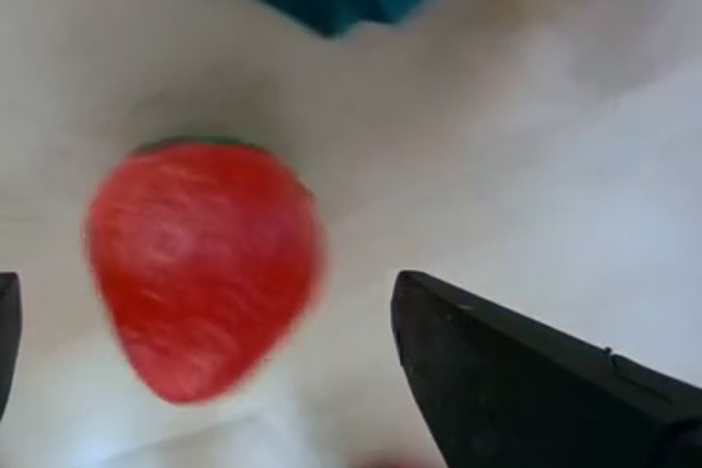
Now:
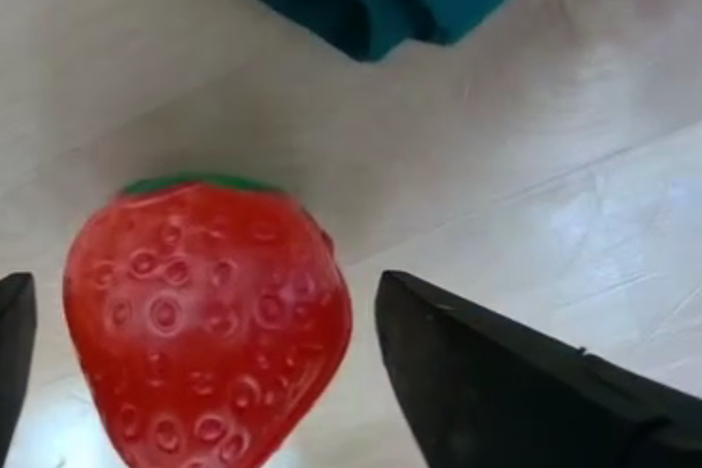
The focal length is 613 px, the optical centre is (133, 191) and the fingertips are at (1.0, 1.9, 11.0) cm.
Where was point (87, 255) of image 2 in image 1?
[105, 201]
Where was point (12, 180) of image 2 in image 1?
[39, 148]
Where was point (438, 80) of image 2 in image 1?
[401, 55]
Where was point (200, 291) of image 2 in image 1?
[196, 230]
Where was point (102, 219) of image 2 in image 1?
[117, 172]
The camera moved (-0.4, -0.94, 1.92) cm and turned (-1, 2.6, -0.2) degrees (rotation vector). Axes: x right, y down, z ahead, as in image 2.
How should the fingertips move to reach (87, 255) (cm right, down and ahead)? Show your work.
Match in image 1: (105, 201)
Lens distortion: small
Corrected for the turn = (105, 201) rotated by (1, -2.6, 0.2) degrees = (77, 190)
Parallax in y = 190 - 255 = -65 px
Pixels from centre = 190 - 191 = -1 px
Depth = (focal length × move down - pixels from centre × move ahead) / parallax = (613 × (-0.94) - (-1) × 1.92) / (-65) = (-576.22 - (-1.92)) / (-65) = -574.3 / (-65) = 8.8 cm
Right of the camera = (x - centre x) × depth / focal length = (87 - 133) × 8.8 / 613 = -0.7 cm
Down from the camera = (y - centre y) × depth / focal length = (255 - 191) × 8.8 / 613 = 0.9 cm
From the fingertips = (right, down, depth) - fingertips = (-0.7, 0.9, 8.8) - (1.0, 1.9, 11.0) = (-1.7, -1.0, -2.2) cm
Would closing now pinch that exact spot? maybe
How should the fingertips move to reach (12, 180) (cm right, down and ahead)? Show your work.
Match in image 1: (39, 148)
Lens distortion: small
Corrected for the turn = (39, 148) rotated by (1, -2.6, 0.2) degrees = (10, 136)
Parallax in y = 136 - 180 = -44 px
Pixels from centre = 136 - 191 = -55 px
Depth = (focal length × move down - pixels from centre × move ahead) / parallax = (613 × (-0.94) - (-55) × 1.92) / (-44) = (-576.22 - (-105.6)) / (-44) = -470.62 / (-44) = 10.7 cm
Right of the camera = (x - centre x) × depth / focal length = (12 - 133) × 10.7 / 613 = -2.1 cm
Down from the camera = (y - centre y) × depth / focal length = (180 - 191) × 10.7 / 613 = -0.2 cm
From the fingertips = (right, down, depth) - fingertips = (-2.1, -0.2, 10.7) - (1.0, 1.9, 11.0) = (-3.1, -2.1, -0.3) cm
Would closing now pinch that exact spot? no
